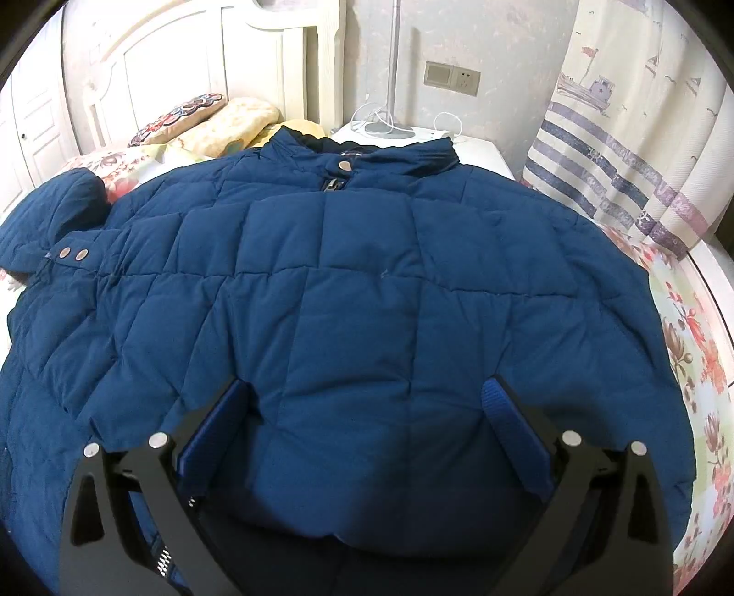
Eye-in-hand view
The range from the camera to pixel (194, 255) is 0.16 m.
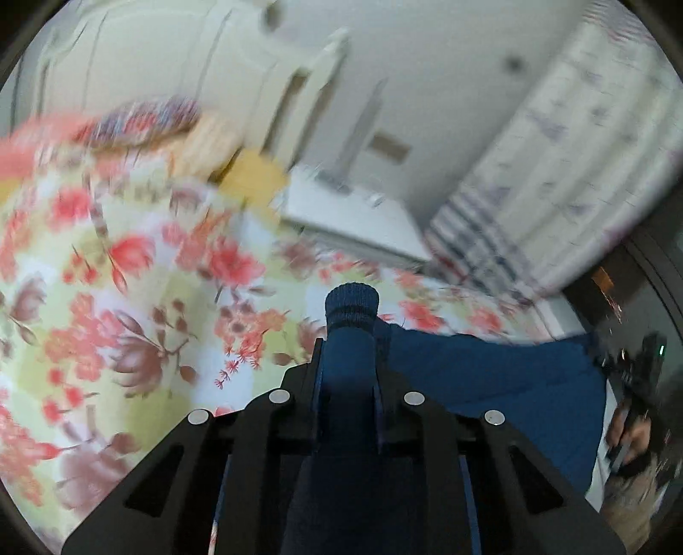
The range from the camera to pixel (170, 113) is 0.51 m.
